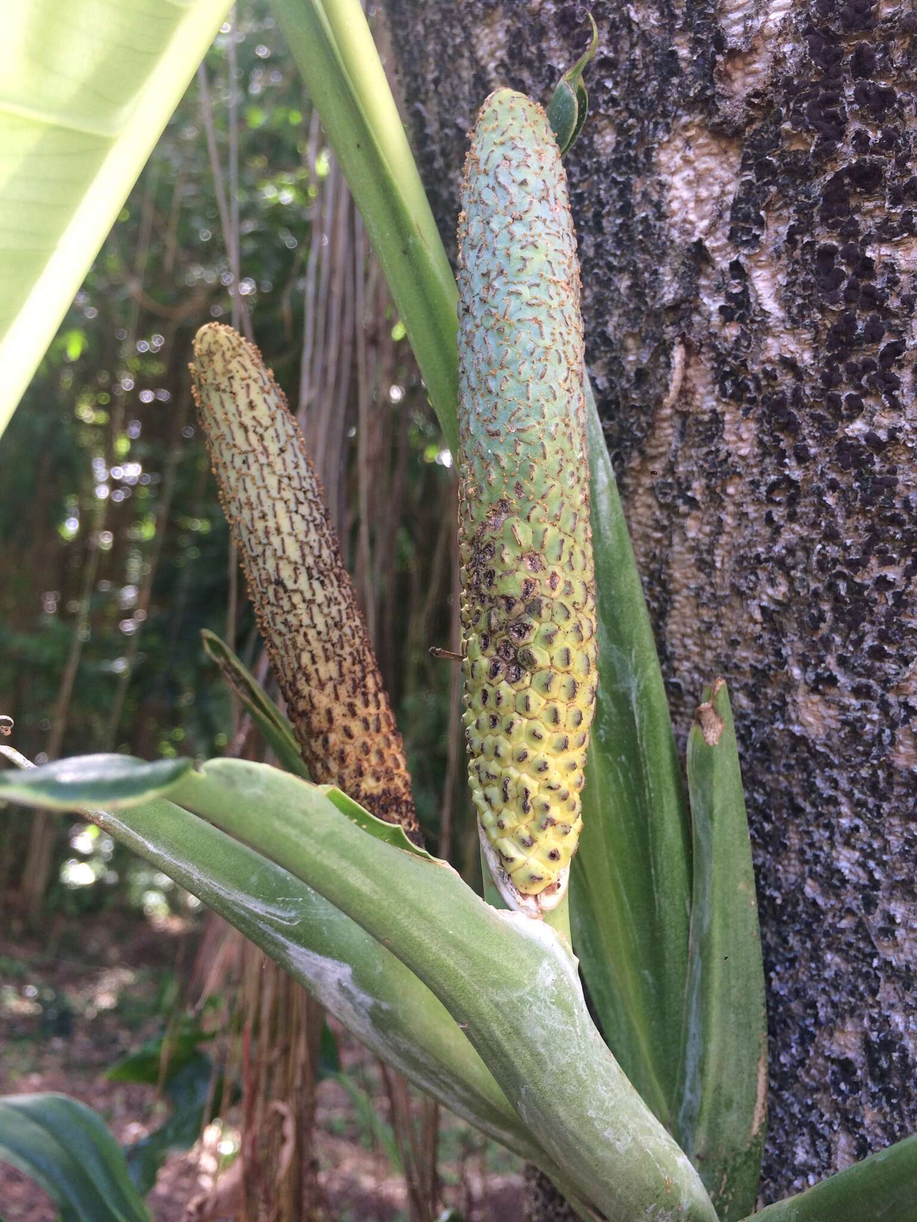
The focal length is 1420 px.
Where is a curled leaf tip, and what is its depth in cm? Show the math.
Pixel: (572, 95)
Opposite edges: (562, 153), (593, 17)
Apparent span = √((593 - 562)² + (153 - 17)²) = 139 px
Actual span ≈ 4.2 cm
Depth = focal length · actual span / apparent span = 1420 · 4.2 / 139 = 42.9 cm
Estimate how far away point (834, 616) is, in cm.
44.0
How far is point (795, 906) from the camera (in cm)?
44.7
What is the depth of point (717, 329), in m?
0.46
